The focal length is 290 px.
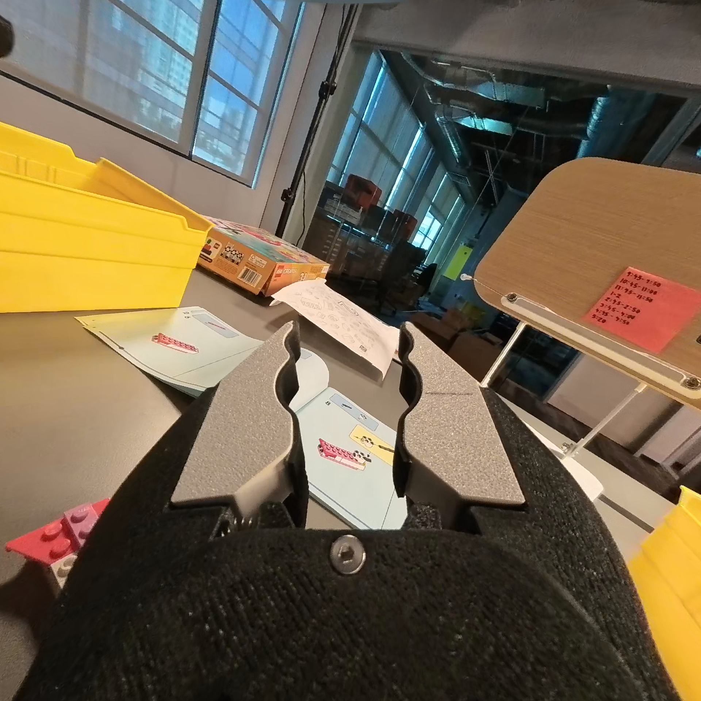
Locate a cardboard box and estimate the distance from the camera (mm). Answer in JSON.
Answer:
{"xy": [261, 261], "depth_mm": 452}

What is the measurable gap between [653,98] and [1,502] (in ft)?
14.298

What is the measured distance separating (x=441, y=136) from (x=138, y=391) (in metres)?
6.178

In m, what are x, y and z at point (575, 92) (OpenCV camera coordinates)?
(2.091, -2.401, 2.737)

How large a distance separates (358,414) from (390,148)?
5680mm

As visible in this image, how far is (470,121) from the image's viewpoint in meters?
3.915

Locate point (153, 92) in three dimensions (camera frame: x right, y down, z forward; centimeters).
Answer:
(-154.5, -202.1, 230.7)

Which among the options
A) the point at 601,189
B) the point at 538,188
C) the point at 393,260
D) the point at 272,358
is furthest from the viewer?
the point at 393,260

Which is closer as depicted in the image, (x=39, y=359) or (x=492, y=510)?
(x=492, y=510)

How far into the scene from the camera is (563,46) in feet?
6.849

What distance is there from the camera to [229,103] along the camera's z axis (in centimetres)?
275.0

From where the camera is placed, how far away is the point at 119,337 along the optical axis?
0.247 m

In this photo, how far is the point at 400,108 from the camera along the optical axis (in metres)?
4.475

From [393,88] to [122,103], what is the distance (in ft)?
11.719

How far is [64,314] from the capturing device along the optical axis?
0.802 feet

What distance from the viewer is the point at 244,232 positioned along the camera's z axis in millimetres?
548

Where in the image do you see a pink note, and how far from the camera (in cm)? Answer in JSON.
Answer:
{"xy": [644, 307], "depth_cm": 33.6}

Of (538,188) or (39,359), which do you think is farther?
(538,188)

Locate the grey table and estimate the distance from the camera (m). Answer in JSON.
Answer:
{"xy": [57, 398], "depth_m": 0.176}

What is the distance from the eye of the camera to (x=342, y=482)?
21.1 cm
